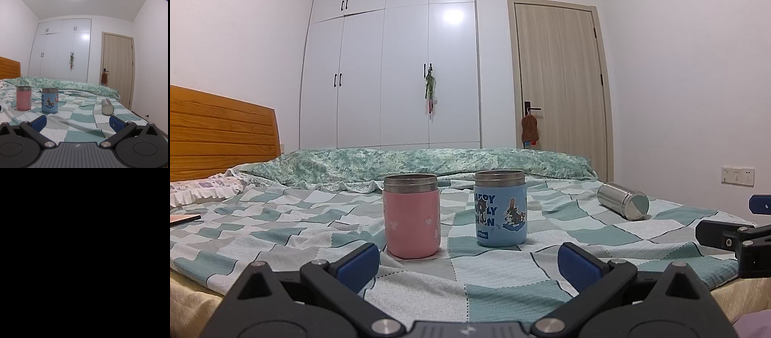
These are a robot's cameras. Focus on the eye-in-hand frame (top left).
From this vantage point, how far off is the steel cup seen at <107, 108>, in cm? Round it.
46 cm.
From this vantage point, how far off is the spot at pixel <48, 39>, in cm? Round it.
249 cm.
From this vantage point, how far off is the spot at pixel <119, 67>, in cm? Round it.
233 cm.
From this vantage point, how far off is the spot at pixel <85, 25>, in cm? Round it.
242 cm.
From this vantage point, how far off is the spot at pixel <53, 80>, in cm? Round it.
134 cm.
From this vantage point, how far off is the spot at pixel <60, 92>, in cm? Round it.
111 cm.
